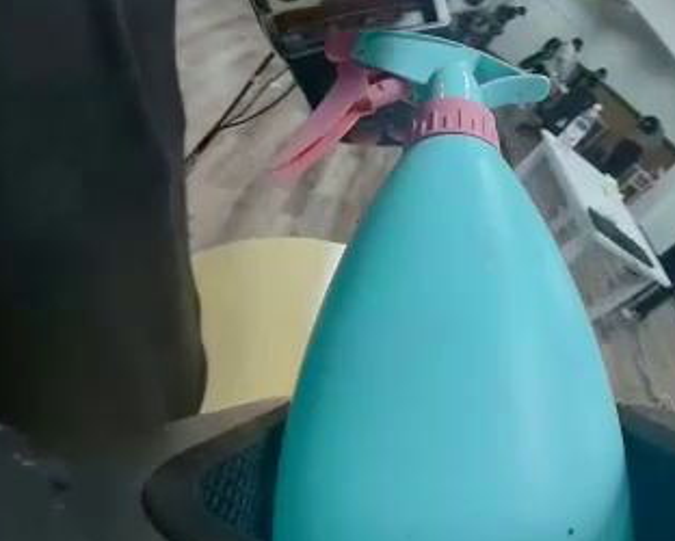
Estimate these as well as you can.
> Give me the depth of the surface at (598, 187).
~1.29 metres
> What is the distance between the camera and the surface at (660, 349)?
~2.00 metres
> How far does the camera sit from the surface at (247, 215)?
~1.52 metres
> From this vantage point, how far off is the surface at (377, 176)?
~1.97 metres
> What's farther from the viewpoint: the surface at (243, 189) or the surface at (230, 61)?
the surface at (230, 61)
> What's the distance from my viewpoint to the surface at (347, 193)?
~1.79 metres
